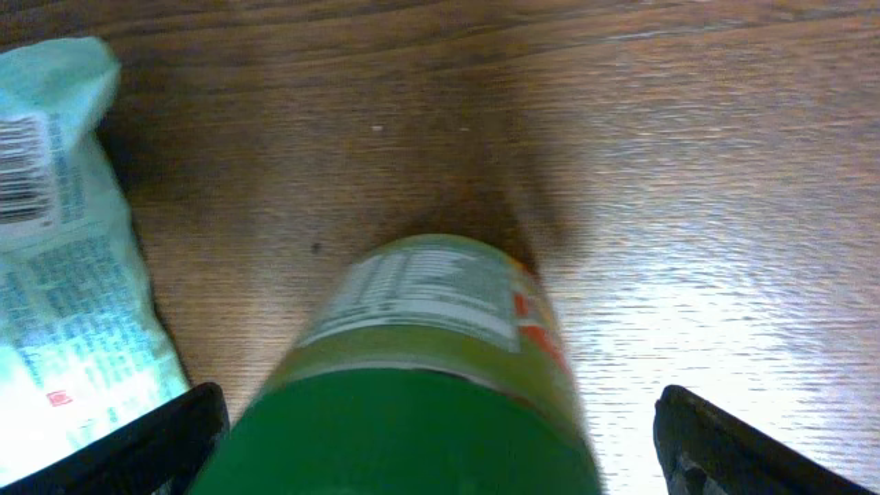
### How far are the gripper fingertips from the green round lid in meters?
0.040 m

